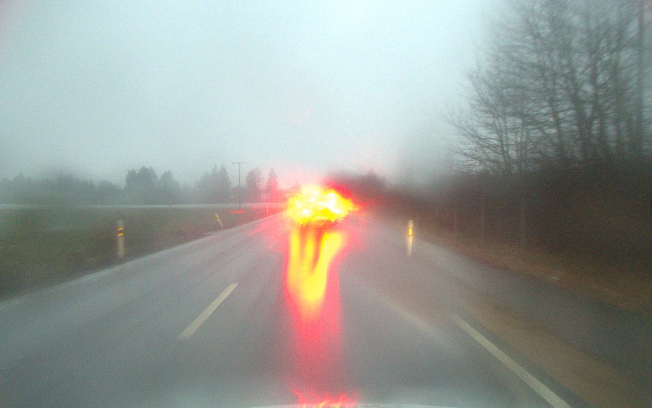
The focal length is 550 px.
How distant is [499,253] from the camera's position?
18.6m

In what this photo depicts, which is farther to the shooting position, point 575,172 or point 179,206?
point 179,206

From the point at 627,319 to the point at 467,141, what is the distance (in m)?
24.5

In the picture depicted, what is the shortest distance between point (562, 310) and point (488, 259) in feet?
27.8

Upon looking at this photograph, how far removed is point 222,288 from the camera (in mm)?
9477

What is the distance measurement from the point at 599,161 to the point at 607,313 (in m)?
10.1

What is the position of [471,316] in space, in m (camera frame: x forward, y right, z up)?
(7.57, 1.93, -1.53)

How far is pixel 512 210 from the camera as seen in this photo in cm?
2316

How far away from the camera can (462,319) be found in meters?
7.31

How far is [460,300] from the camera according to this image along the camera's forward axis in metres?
9.27

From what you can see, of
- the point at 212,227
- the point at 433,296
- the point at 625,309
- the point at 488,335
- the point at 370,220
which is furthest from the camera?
the point at 370,220

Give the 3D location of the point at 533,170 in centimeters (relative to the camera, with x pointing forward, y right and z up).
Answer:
(2204, 813, 115)

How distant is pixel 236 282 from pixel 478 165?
24488 millimetres

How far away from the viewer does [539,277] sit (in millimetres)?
13607

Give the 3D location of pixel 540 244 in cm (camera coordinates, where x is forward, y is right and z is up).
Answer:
(1986, 756, -152)

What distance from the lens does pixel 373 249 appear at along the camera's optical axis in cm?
1866

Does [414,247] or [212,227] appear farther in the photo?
[212,227]

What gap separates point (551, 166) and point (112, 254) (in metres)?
14.4

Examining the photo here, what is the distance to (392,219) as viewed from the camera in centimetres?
1640

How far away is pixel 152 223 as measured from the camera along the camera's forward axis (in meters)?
28.6

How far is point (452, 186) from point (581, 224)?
12788 millimetres

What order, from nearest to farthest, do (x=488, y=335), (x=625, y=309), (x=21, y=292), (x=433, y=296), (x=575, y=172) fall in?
(x=488, y=335), (x=433, y=296), (x=625, y=309), (x=21, y=292), (x=575, y=172)

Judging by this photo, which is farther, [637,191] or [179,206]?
[179,206]
